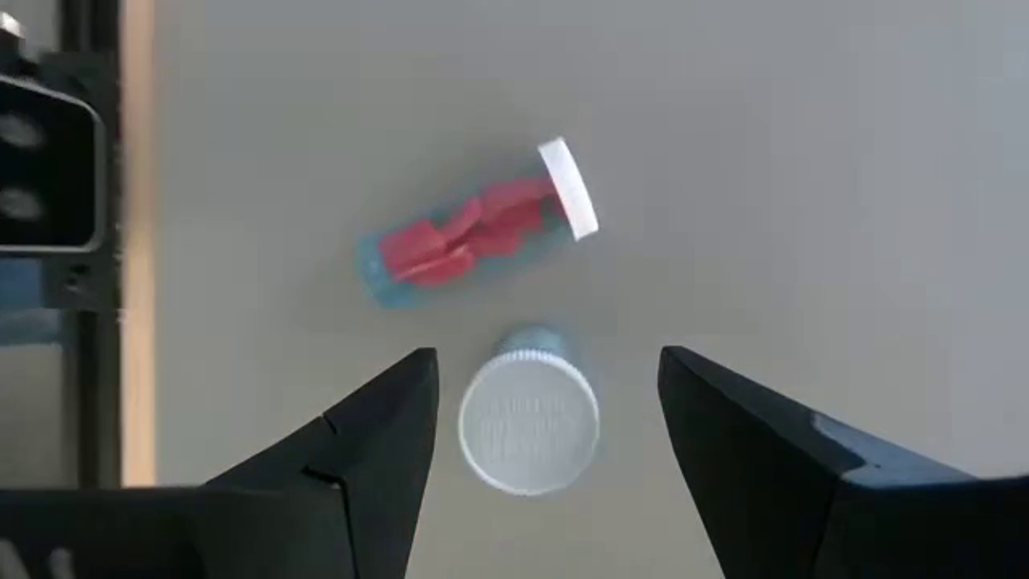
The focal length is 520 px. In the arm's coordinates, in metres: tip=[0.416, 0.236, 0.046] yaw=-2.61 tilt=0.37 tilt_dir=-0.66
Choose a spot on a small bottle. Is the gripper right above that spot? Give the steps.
Small bottle: pixel (484, 234)
Spot straight below the gripper: (562, 375)
Offset right in the picture ≈ -0.022 m
Offset up in the picture ≈ 0.032 m
Picture right, in the arm's axes = (cos(yaw), sin(yaw)) = (cos(-2.61), sin(-2.61)) = (-0.862, -0.507)
Picture up, in the arm's axes = (-sin(yaw), cos(yaw)) = (0.507, -0.862)
Move = offset right × picture right + offset up × picture up = -0.022 × (-0.862, -0.507) + 0.032 × (0.507, -0.862) = (0.035, -0.016) m
Target = tip + move = (0.416, 0.236) + (0.035, -0.016) = (0.451, 0.220) m
Length of the move = √(0.035² + (-0.016)²) = 0.038 m
Lined up (within 0.02 m)? 0.038 ≥ 0.02, so no
